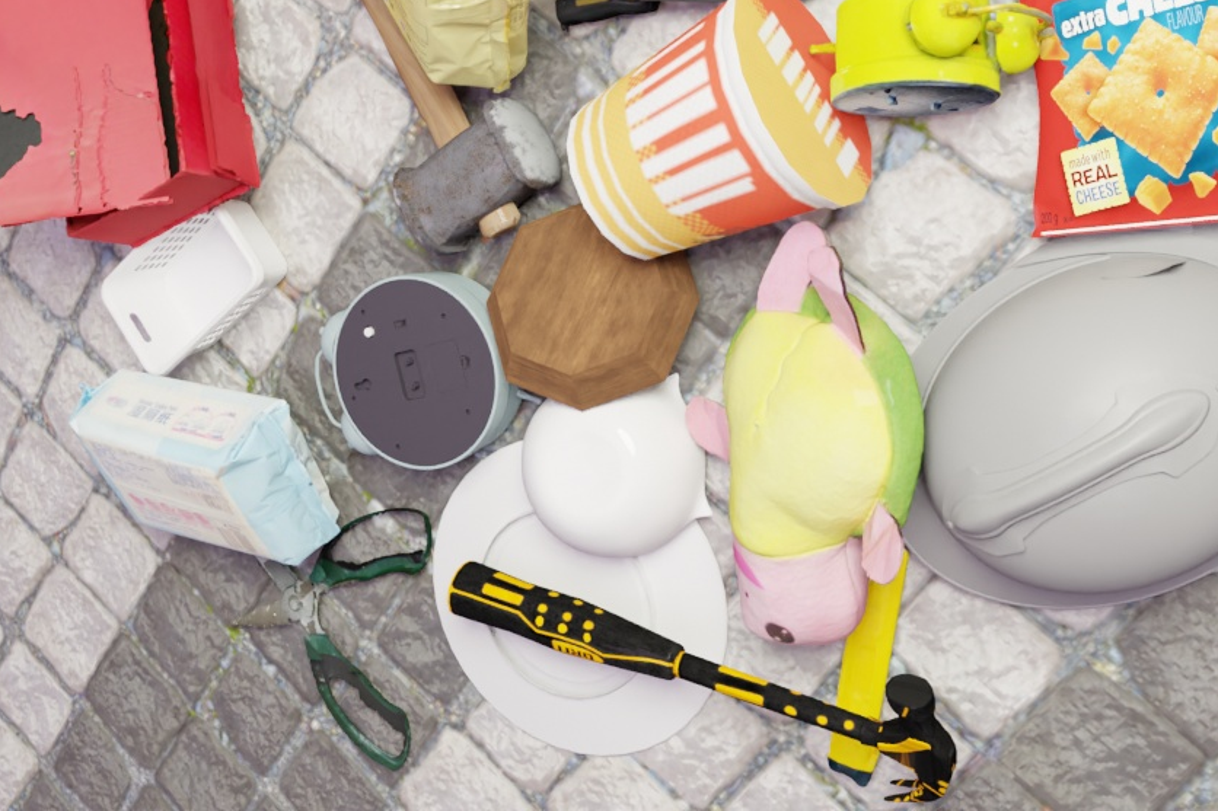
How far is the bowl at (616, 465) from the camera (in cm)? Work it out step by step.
Endpoints: (525, 492), (705, 455)
Real size: about 10.8 cm
Size in the image = sqrt((705 - 525)^2 + (492 - 455)^2) = 184 px
Focal length: about 1340 px
Depth = focal length * real size / size in the image = 1340 * 10.8 / 184 = 78.7 cm
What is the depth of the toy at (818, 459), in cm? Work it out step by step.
Endpoints: (762, 277), (861, 620)
Real size: about 18.7 cm
Size in the image = sqrt((861 - 762)^2 + (620 - 277)^2) = 357 px
Depth = focal length * real size / size in the image = 1340 * 18.7 / 357 = 70.2 cm
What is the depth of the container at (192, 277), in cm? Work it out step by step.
Endpoints: (121, 332), (270, 234)
Real size: about 12.3 cm
Size in the image = sqrt((270 - 121)^2 + (332 - 234)^2) = 178 px
Depth = focal length * real size / size in the image = 1340 * 12.3 / 178 = 92.6 cm
